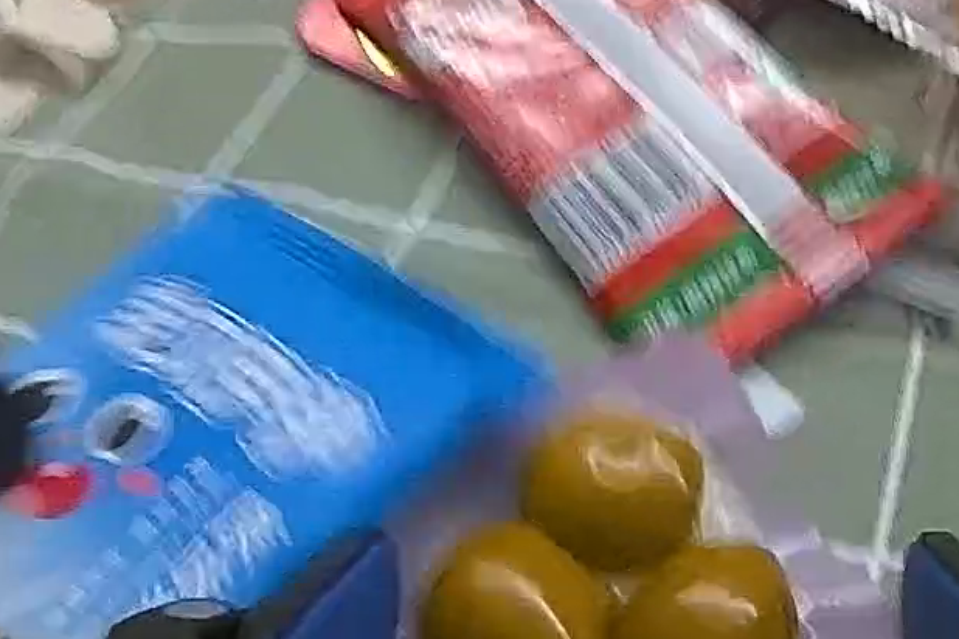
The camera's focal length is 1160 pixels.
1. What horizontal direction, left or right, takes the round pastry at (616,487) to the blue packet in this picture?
left
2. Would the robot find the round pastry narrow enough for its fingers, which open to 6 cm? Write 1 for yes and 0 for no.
1
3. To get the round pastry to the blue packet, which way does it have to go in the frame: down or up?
up
